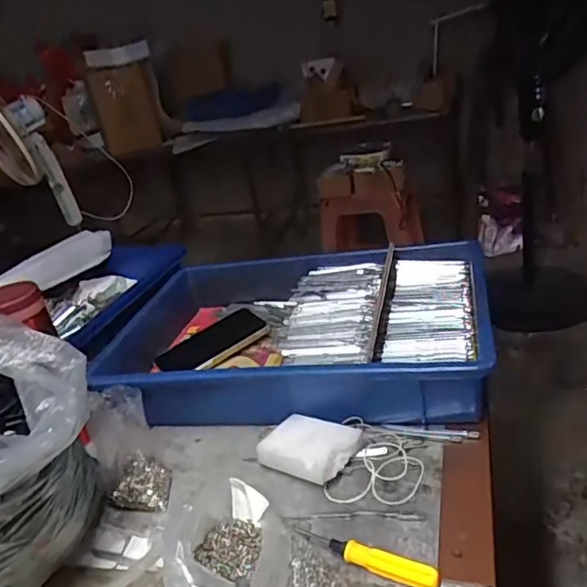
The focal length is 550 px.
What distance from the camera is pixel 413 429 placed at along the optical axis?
0.521 m

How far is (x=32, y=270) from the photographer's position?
2.977ft

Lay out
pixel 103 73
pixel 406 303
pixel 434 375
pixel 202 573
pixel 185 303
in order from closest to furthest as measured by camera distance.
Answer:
pixel 202 573, pixel 434 375, pixel 406 303, pixel 185 303, pixel 103 73

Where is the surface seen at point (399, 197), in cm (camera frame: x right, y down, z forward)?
(34.1, -30.8, 178.4)

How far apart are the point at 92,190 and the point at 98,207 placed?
0.066 meters

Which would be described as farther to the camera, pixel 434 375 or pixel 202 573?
pixel 434 375

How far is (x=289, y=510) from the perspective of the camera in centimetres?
47.8

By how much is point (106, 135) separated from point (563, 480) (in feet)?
6.345

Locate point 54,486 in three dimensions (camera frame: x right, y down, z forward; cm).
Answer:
(-16.7, 13.5, 38.7)

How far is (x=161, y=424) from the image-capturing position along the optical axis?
0.611 metres

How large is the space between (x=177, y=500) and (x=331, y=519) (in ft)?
0.491

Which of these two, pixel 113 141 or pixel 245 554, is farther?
pixel 113 141

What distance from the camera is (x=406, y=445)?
509 mm

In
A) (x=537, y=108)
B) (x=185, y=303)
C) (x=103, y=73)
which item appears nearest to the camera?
(x=185, y=303)

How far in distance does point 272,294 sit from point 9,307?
1.175ft

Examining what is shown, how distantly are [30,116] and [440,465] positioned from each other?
1680 mm

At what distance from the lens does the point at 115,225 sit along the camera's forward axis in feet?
7.034

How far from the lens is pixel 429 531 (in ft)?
1.395

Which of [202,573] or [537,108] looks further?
[537,108]

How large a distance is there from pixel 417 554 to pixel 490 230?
1844mm

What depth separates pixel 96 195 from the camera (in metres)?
2.000

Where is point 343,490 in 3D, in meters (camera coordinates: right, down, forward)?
(0.043, 0.170, 0.478)

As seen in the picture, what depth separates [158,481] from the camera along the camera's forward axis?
515 mm
